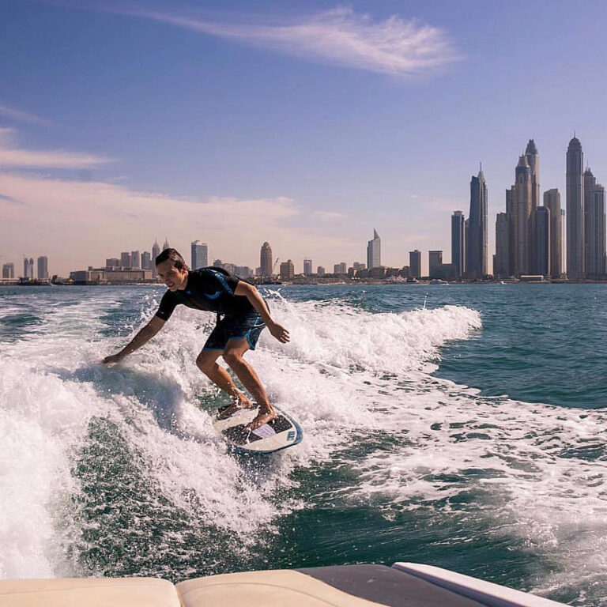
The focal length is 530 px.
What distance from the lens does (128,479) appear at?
435 cm

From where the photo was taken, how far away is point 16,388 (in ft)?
15.1

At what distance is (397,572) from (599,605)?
5.02ft

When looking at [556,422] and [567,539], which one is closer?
[567,539]

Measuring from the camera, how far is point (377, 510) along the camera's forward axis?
405cm

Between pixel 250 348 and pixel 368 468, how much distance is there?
5.51 feet

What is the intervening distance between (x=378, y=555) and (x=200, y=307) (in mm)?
2919

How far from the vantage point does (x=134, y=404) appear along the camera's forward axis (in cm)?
541

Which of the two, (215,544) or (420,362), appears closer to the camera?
(215,544)

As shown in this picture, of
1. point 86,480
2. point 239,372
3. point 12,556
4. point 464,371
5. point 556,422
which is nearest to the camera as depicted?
point 12,556

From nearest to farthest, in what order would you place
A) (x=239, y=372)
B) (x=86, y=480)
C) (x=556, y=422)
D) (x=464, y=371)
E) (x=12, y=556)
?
(x=12, y=556) < (x=86, y=480) < (x=239, y=372) < (x=556, y=422) < (x=464, y=371)

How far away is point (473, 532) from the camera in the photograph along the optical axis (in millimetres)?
3627

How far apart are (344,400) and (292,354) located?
11.0 ft

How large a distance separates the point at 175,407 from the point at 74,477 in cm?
150

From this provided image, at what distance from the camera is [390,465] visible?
5.02 meters

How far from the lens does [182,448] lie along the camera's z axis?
487 cm

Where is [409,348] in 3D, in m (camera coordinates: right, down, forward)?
(2.81, 1.18, 13.93)

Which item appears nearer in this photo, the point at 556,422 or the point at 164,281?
the point at 164,281

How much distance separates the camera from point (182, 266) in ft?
16.5

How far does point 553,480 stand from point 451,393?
4153 mm

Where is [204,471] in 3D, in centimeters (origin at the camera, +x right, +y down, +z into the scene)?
(-86, 145, 455)

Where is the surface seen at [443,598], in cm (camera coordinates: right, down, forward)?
(46, 96, 171)

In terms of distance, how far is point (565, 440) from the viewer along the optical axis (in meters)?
6.02
